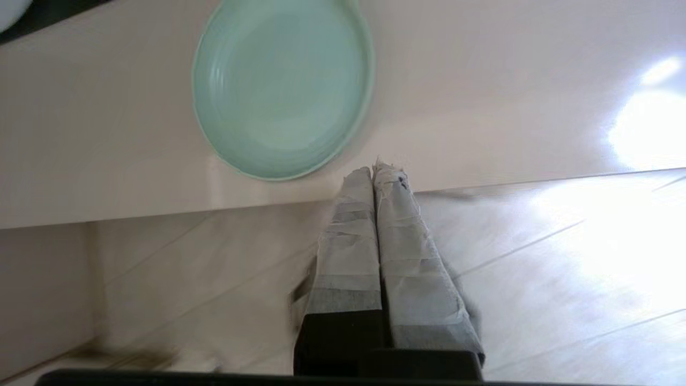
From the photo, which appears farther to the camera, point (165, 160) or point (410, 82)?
point (165, 160)

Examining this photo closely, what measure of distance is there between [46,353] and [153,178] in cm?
182.3

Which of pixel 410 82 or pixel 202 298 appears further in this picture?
pixel 202 298

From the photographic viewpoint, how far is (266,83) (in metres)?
0.351

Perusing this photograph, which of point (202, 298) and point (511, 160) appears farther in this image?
point (202, 298)

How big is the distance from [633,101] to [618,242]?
0.955 metres

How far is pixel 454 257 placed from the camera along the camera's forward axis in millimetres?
1157

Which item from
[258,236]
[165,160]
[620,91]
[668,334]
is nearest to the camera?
[620,91]

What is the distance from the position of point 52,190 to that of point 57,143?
66 millimetres

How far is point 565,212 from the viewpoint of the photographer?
3.376ft

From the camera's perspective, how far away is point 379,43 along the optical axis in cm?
30.9

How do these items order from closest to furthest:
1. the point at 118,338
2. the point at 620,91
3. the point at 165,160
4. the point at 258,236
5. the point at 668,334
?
1. the point at 620,91
2. the point at 165,160
3. the point at 668,334
4. the point at 258,236
5. the point at 118,338

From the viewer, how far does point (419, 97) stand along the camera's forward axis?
0.986ft

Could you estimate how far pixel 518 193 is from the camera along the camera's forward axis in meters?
1.068

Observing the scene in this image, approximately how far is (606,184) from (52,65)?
1263mm

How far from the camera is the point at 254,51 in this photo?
0.353 meters

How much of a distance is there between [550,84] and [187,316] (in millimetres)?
1807

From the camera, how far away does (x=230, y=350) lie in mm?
1593

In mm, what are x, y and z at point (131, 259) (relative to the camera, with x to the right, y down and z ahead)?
(-1098, 328, 1743)

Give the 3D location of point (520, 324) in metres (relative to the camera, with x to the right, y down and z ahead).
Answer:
(0.562, 0.413, 1.097)

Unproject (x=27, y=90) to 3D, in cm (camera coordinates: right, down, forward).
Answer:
(-45.2, -15.0, 48.0)

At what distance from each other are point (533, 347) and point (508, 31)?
1.125m

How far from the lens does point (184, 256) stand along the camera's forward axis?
1609 millimetres
